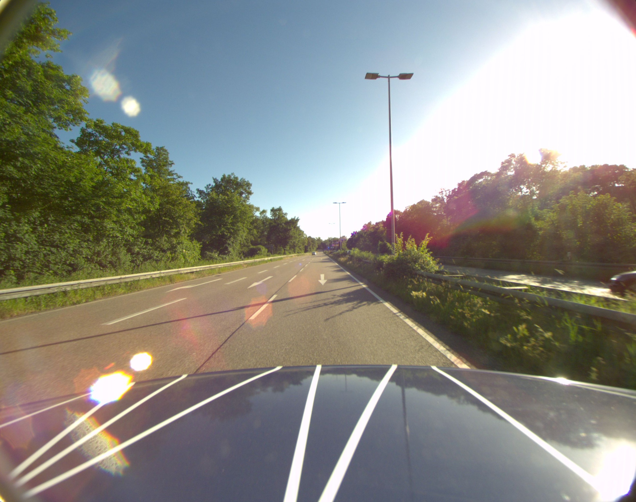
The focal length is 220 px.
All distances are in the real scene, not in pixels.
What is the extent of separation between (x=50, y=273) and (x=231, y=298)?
913 centimetres

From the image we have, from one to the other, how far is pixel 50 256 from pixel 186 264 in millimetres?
6654

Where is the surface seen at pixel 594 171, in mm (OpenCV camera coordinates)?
(61403, -18226, 49731)

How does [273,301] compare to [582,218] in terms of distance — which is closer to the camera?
[273,301]

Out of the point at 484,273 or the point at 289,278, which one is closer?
the point at 289,278

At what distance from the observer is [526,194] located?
44.1m

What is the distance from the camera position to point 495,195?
3996cm

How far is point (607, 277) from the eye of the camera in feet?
33.5

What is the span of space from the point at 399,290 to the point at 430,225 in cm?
4250

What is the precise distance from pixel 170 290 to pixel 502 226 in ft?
84.0

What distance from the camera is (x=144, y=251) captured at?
16.8 m

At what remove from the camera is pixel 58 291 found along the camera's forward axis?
7.59m

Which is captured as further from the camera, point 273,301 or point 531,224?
point 531,224

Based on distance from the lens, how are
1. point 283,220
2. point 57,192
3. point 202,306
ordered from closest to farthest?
1. point 202,306
2. point 57,192
3. point 283,220

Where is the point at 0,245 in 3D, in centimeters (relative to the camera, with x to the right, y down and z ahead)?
(-1271, -32, 891)

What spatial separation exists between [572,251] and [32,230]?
31.2m

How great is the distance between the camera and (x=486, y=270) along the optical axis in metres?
17.3

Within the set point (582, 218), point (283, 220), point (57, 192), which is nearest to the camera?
point (57, 192)

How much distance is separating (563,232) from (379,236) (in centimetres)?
5426

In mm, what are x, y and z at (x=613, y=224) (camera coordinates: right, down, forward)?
(20557, -2015, 15611)

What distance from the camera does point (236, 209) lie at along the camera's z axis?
28858 millimetres

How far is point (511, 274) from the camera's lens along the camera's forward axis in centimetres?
1499

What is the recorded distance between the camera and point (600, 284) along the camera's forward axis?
10.3 metres
